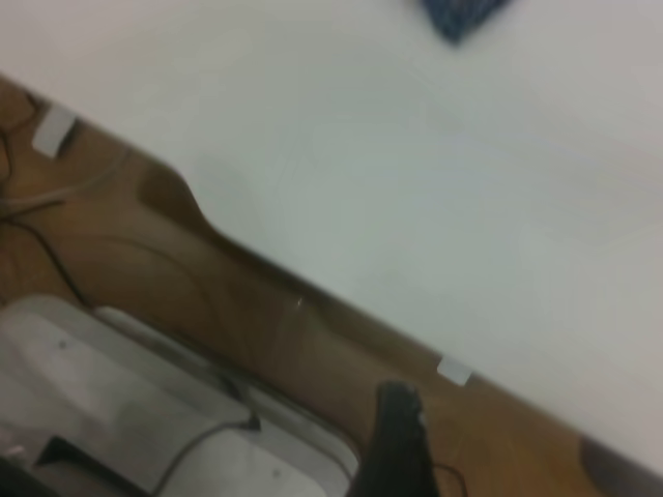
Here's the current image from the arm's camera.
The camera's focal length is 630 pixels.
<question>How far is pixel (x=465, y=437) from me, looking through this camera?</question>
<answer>The depth of pixel (x=465, y=437) is 47.9 inches.</answer>
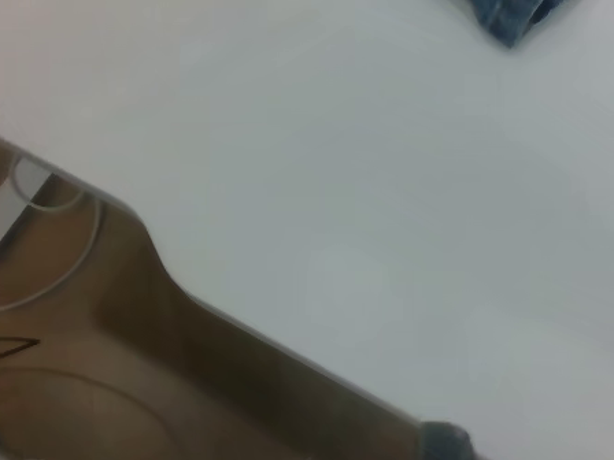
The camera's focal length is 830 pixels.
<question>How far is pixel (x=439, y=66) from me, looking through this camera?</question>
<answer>The depth of pixel (x=439, y=66) is 17.0 inches.</answer>
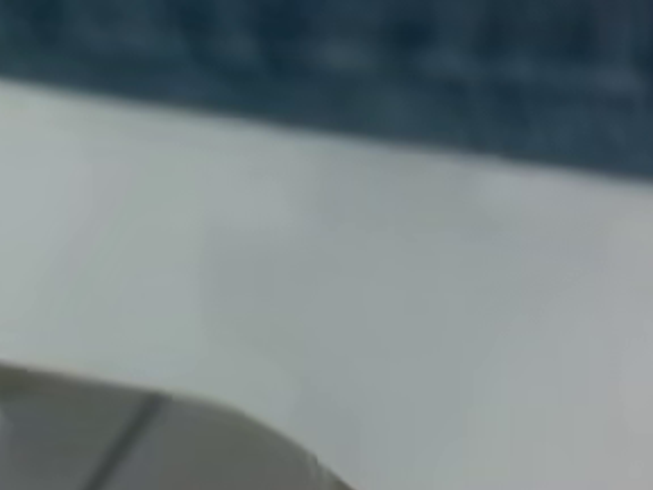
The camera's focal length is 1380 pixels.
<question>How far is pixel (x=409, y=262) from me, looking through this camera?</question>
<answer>The depth of pixel (x=409, y=262) is 7.7 inches.</answer>
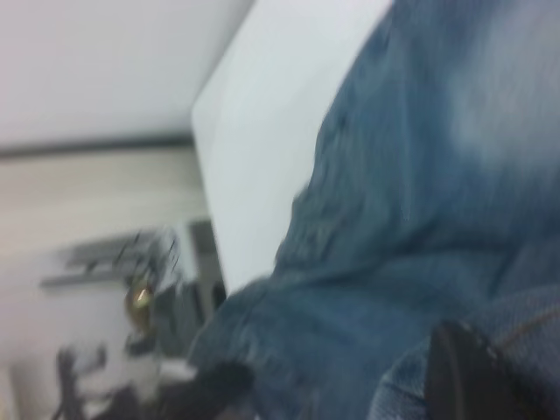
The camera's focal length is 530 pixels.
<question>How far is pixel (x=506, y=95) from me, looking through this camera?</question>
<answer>The depth of pixel (x=506, y=95) is 12.3 inches.</answer>
